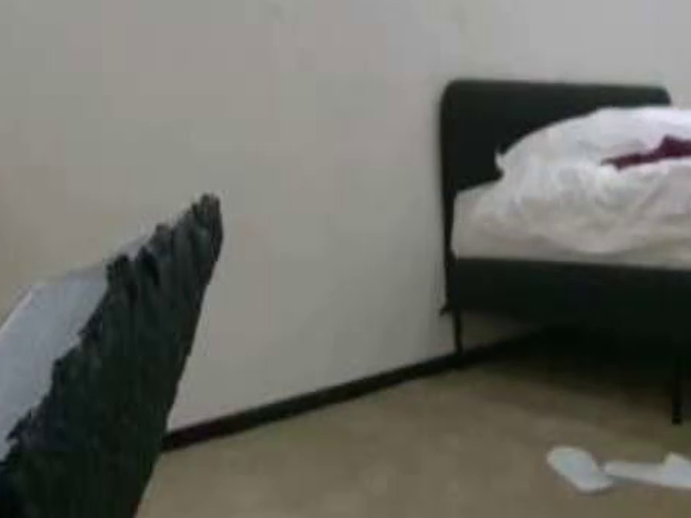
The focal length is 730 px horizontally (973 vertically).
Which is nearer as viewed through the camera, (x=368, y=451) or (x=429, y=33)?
(x=368, y=451)

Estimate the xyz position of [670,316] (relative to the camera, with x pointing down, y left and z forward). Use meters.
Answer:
(0.120, -0.885, 1.841)

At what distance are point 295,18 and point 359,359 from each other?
87.4 centimetres

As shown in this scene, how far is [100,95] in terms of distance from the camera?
2.071 metres

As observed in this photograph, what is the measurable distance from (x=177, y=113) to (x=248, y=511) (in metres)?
0.919

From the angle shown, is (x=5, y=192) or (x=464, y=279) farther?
(x=464, y=279)

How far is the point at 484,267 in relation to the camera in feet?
8.178

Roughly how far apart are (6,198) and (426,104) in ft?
4.419

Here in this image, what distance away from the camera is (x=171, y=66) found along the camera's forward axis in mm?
2163

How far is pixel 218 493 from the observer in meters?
1.840

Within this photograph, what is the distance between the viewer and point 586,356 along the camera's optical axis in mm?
2628

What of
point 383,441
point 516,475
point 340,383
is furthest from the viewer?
point 340,383

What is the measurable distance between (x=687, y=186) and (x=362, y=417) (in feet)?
3.624

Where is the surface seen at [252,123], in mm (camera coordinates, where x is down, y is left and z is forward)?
(-315, 273, 2292)

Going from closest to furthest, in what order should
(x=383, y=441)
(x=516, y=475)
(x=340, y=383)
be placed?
(x=516, y=475) → (x=383, y=441) → (x=340, y=383)

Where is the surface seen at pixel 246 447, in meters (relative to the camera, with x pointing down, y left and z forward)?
(0.404, 0.268, 2.144)

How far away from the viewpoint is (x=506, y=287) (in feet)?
7.887

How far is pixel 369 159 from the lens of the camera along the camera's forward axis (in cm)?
249.6

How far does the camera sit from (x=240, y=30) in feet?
7.424

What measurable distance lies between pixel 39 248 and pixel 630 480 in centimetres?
154.4

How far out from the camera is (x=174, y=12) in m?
2.161

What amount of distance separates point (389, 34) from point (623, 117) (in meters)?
0.874

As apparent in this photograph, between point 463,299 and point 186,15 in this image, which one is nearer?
point 186,15
